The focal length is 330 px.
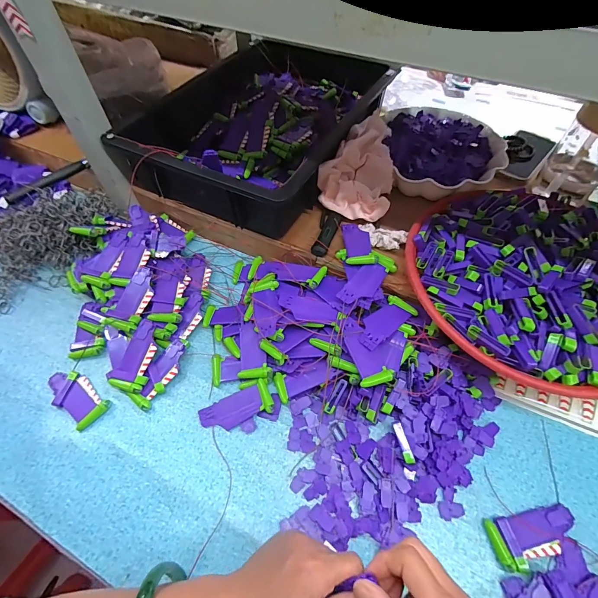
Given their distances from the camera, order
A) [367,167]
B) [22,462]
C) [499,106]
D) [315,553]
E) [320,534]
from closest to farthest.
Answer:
1. [315,553]
2. [320,534]
3. [22,462]
4. [367,167]
5. [499,106]

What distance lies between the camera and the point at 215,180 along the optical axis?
1.403 feet

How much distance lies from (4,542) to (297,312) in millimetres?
1291

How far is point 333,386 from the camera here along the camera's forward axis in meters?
0.406

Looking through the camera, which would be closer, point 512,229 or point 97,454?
point 97,454

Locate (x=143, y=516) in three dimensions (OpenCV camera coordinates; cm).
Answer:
(-16.7, 23.2, 35.4)

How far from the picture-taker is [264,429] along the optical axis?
402 millimetres

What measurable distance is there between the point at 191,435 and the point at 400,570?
0.259 metres

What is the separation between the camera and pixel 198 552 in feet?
1.099

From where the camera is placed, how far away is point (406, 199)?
542 mm

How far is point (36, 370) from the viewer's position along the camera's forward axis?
0.446 meters

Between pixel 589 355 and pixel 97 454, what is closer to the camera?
pixel 589 355

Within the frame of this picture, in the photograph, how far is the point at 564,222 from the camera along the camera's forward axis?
0.446 metres

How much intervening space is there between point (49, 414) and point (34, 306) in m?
0.186

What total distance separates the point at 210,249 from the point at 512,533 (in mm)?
534

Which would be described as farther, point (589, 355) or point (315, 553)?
point (589, 355)

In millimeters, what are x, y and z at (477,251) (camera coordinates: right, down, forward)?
(228, -61, 423)

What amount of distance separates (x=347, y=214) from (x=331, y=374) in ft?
0.791

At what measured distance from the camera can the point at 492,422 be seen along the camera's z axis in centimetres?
40.1

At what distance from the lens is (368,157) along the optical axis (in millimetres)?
512

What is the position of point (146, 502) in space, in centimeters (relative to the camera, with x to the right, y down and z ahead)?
(-16.6, 22.2, 36.1)

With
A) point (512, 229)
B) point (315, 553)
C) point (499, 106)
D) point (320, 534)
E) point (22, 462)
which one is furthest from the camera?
point (499, 106)

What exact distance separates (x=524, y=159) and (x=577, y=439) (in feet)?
1.530
